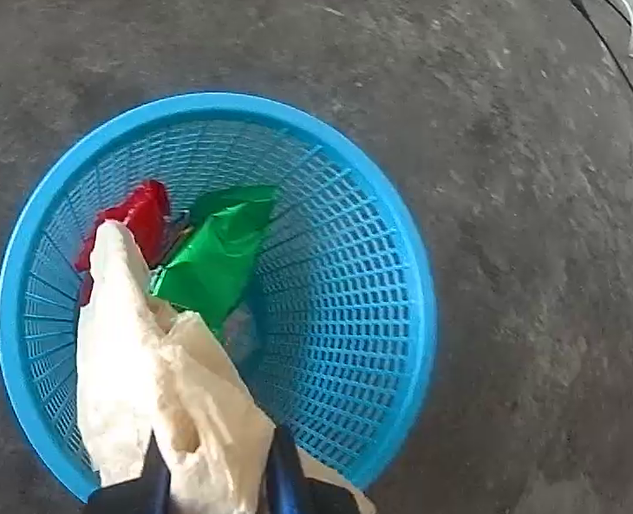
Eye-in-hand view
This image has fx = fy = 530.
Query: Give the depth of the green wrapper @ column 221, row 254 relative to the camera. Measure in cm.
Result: 35.3 centimetres
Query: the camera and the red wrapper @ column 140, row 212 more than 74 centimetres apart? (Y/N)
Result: N
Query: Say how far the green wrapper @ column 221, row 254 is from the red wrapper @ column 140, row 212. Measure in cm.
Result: 6.2 centimetres
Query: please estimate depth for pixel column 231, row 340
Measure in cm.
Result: 47.7 centimetres
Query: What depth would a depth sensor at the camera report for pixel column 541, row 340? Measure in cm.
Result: 68.4 centimetres
